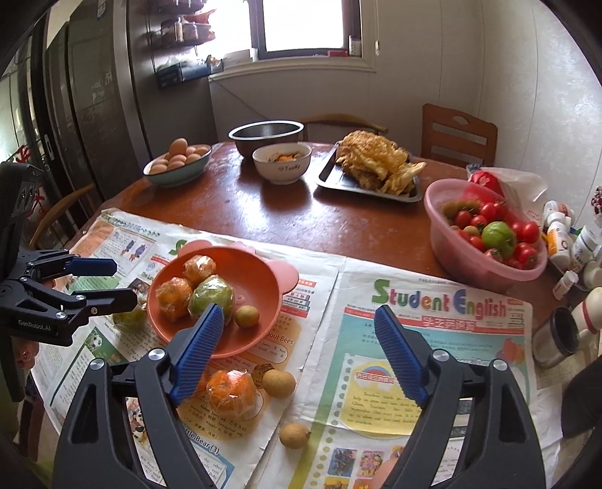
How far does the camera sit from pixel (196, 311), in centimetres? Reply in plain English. Pixel (196, 311) appears at a camera distance of 19.4 centimetres.
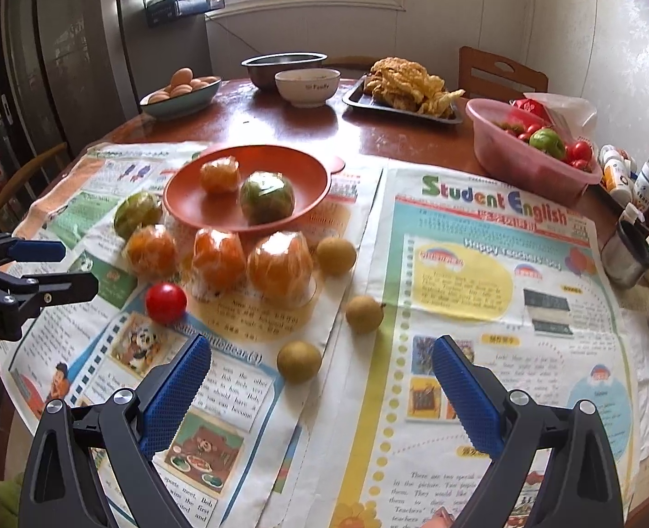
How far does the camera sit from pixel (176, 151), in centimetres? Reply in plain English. Pixel (176, 151) appears at a camera distance of 32.8 centimetres.
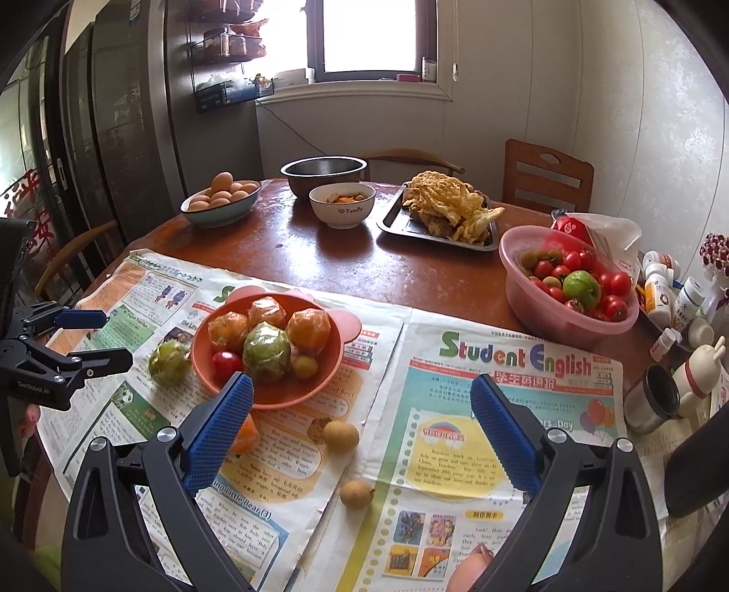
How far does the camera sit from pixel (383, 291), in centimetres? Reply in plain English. Pixel (383, 291) appears at a camera distance of 34.7 centimetres.
